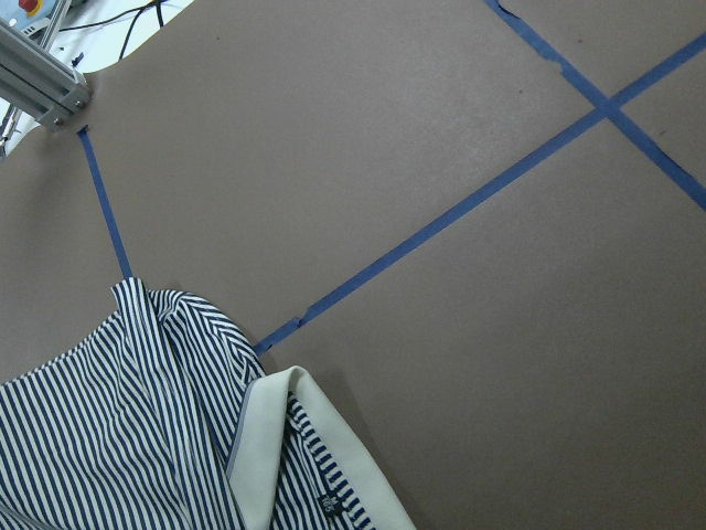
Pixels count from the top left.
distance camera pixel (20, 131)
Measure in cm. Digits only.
81.2
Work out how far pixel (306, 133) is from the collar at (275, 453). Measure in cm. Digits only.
26.4
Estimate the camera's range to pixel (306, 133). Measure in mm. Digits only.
447
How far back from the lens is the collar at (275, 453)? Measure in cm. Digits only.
34.3
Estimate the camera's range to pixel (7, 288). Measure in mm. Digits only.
531
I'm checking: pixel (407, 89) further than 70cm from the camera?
nope
